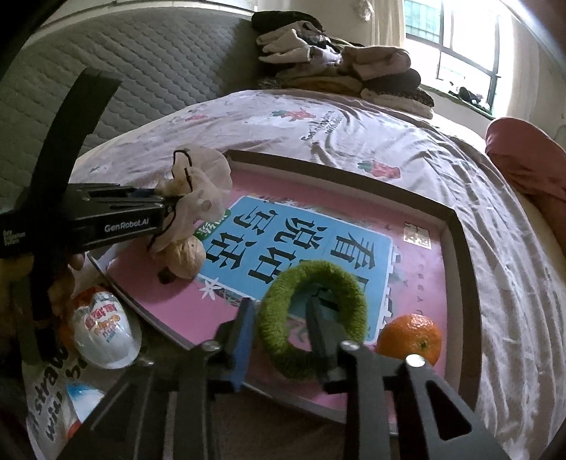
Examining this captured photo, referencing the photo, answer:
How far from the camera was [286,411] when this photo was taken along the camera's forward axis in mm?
91

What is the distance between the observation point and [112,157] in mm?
364

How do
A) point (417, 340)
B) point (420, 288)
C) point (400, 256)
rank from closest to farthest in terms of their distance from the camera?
point (417, 340) → point (420, 288) → point (400, 256)

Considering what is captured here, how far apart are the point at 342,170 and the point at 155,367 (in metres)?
0.246

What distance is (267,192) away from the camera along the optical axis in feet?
0.818

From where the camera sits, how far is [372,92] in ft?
2.825

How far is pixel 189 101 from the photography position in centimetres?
76.8

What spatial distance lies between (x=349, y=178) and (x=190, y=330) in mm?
219

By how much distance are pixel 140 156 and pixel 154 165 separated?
88 millimetres

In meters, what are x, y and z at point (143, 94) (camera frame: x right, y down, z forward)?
(-0.506, -0.510, 0.569)

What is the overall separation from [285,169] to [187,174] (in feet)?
0.467

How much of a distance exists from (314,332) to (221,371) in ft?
0.146

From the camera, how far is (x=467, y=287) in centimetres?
12.7

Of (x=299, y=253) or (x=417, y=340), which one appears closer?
(x=417, y=340)

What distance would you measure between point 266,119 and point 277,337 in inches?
19.16

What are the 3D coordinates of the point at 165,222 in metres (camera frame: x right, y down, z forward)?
(-0.087, -0.007, 0.147)

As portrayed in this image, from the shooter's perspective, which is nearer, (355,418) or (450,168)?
(355,418)

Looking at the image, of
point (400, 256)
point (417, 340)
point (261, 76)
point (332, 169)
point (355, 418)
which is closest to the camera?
point (355, 418)

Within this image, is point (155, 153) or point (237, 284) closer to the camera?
point (237, 284)

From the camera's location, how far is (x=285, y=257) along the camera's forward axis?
17.6cm

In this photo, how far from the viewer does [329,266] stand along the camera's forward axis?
0.142 m

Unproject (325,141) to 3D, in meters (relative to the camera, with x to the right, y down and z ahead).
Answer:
(0.078, -0.164, 0.375)

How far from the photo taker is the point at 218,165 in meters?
0.165
